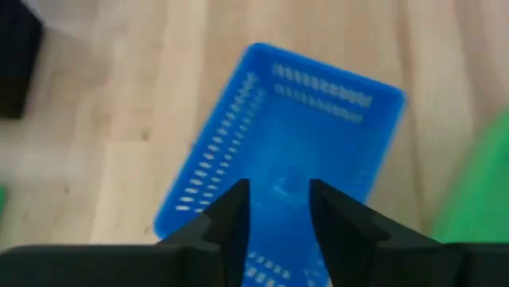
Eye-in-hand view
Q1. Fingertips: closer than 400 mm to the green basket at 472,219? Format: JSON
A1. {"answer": true}

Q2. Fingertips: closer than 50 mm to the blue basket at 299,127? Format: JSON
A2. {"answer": false}

